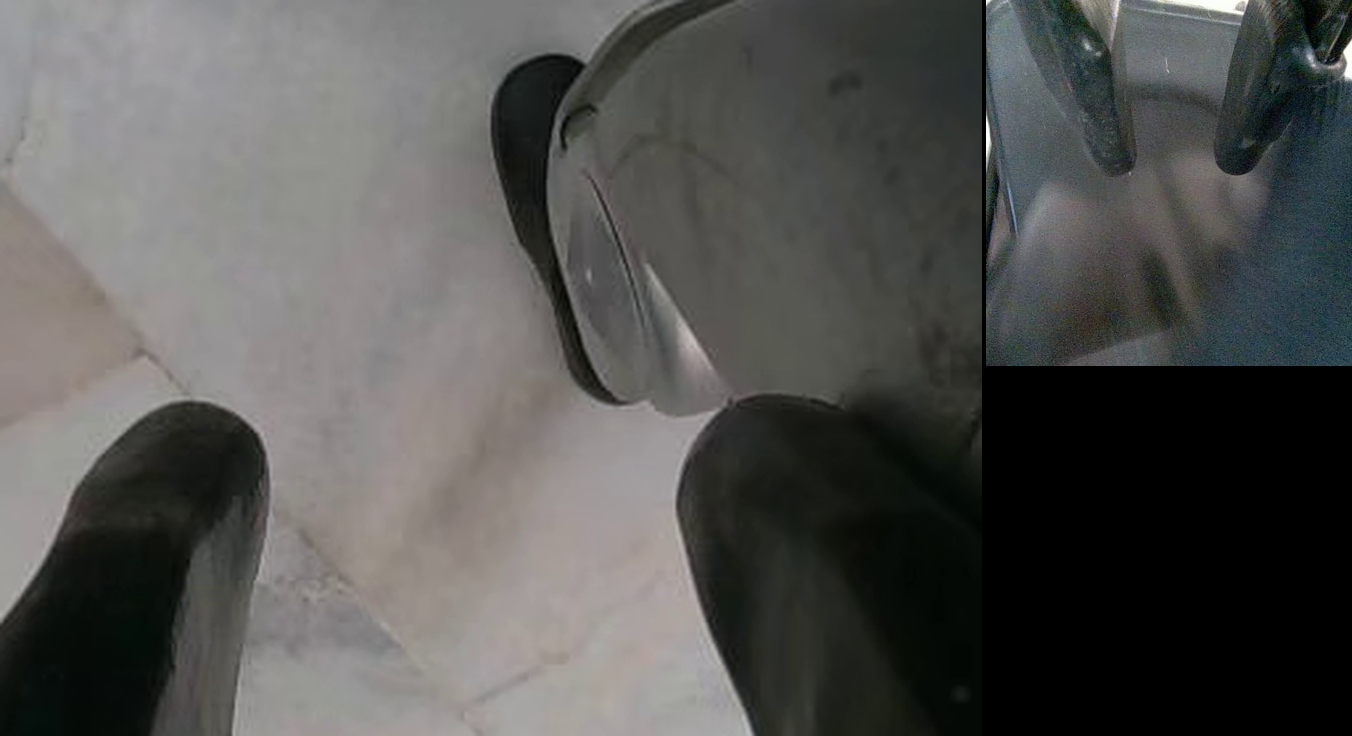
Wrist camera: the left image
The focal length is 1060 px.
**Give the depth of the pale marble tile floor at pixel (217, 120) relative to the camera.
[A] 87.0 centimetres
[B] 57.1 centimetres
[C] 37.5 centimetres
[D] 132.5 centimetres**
B

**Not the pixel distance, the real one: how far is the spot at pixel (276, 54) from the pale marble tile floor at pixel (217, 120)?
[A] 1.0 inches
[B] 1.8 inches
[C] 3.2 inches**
B

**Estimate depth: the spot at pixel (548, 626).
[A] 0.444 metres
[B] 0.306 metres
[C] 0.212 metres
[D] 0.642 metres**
D

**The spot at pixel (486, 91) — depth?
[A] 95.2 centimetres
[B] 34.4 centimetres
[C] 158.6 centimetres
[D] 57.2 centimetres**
D

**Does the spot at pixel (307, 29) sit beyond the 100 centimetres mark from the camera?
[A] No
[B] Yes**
A

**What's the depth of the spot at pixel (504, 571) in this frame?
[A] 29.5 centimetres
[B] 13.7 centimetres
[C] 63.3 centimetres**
C

